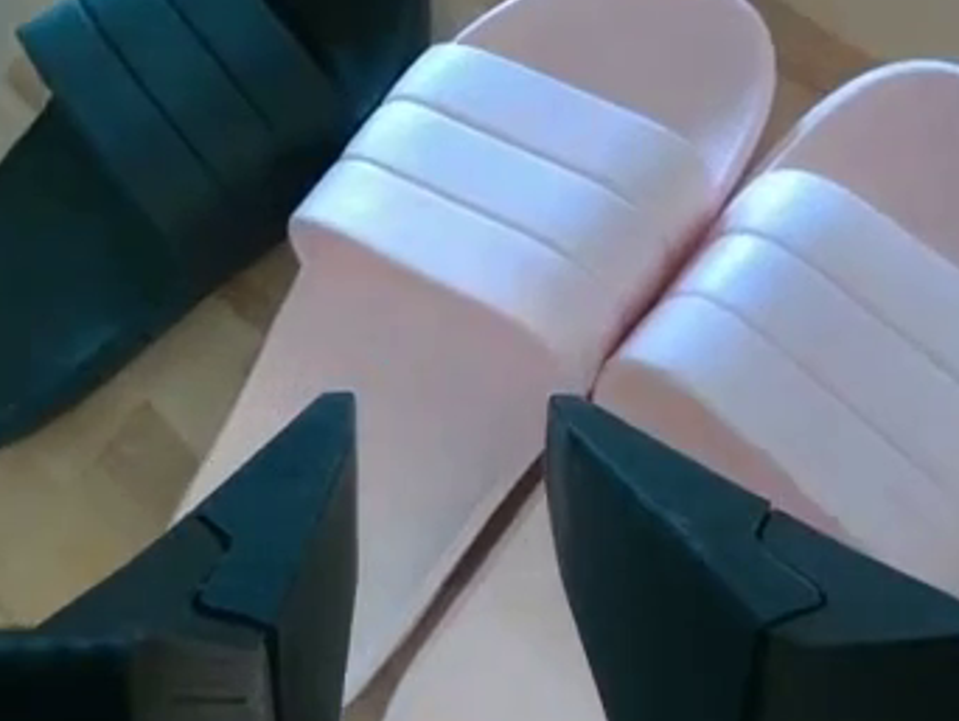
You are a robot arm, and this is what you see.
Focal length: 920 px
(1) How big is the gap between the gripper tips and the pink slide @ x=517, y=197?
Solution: 138 mm
